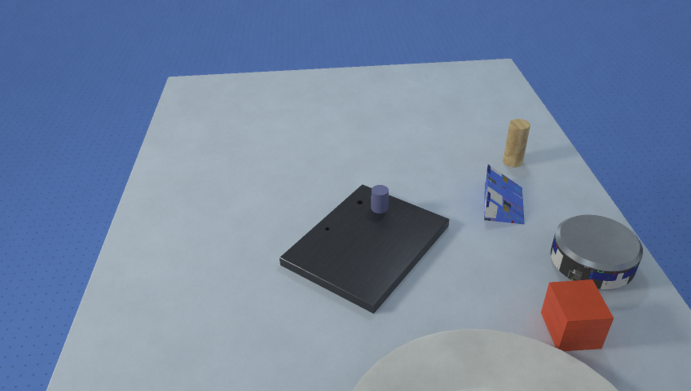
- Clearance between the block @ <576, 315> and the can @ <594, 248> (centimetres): 3
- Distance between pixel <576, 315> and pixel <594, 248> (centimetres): 10
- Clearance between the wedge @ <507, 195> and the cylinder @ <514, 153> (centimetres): 4
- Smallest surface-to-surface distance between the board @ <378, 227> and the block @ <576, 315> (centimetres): 13
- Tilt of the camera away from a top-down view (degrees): 52
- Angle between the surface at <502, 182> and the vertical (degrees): 56
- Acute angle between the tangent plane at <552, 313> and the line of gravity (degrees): 0
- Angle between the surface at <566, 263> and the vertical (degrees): 0
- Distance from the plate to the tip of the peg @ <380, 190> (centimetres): 3
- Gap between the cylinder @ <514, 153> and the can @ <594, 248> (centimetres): 14
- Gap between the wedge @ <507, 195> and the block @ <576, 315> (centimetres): 13
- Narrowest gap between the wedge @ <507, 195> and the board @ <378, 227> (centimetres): 4
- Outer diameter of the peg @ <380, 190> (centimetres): 2
